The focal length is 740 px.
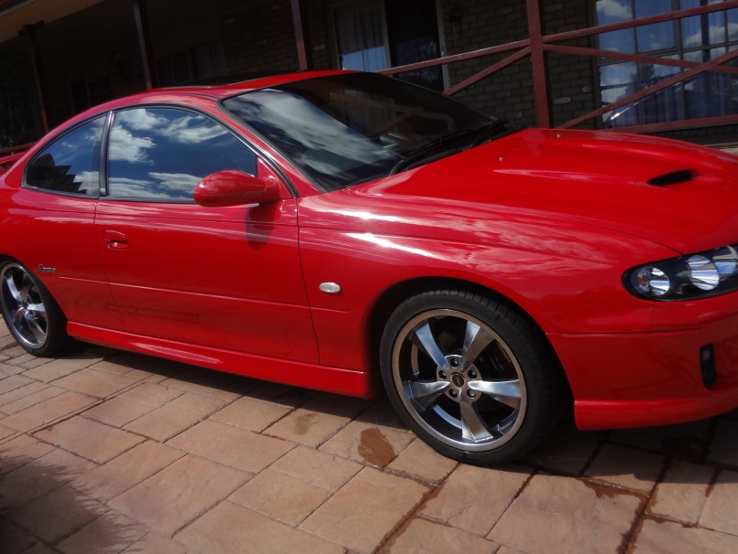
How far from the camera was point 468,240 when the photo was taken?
8.61 feet

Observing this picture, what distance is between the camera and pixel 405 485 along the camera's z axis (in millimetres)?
2796

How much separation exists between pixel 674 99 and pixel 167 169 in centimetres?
728

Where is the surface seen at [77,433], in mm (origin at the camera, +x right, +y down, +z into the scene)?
(-1449, 779, 3728)

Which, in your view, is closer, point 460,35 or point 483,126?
point 483,126

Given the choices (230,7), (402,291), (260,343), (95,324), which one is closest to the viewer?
(402,291)

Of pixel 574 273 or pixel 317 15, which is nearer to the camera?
pixel 574 273

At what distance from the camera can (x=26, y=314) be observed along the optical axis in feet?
16.2

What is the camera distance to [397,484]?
111 inches

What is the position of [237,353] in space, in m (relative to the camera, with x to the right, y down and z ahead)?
(-0.62, 0.36, 3.52)

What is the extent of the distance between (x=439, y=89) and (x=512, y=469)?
27.2 ft

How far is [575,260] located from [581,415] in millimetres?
549

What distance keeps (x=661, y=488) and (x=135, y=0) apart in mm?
8061

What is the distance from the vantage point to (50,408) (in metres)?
4.11

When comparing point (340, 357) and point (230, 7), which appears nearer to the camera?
point (340, 357)

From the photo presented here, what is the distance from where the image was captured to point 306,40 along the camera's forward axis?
23.2ft

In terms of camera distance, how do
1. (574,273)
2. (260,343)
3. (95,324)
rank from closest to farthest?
(574,273) < (260,343) < (95,324)

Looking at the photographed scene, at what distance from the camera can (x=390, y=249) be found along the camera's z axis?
2.80 meters

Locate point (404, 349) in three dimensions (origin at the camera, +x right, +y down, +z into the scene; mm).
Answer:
(138, 284, 2896)

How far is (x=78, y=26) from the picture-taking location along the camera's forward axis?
37.8ft

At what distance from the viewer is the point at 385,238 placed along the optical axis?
2826 mm

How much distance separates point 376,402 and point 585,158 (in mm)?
1491

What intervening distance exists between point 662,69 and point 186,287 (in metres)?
7.39
